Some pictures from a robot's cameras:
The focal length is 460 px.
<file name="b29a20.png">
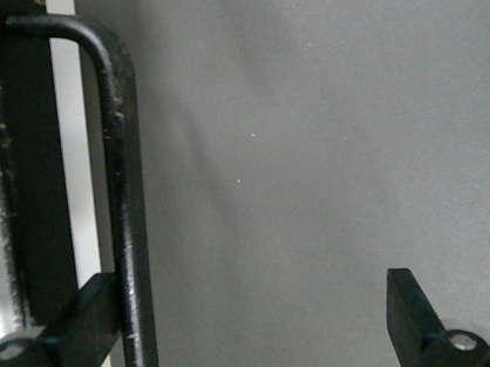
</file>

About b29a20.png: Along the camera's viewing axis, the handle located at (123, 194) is 0.131 m out.
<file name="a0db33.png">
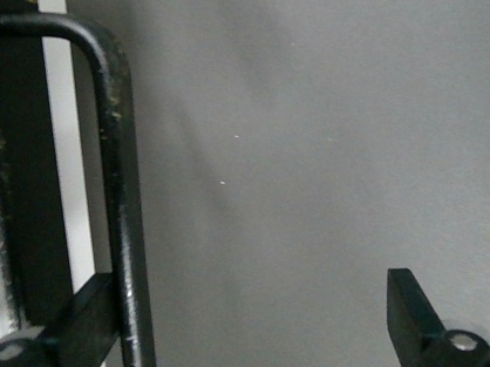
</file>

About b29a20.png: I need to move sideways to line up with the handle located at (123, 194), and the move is 0.036 m to the left.
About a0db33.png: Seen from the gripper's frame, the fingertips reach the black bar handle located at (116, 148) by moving 0.036 m to the left, 0.060 m up and 0.034 m back.
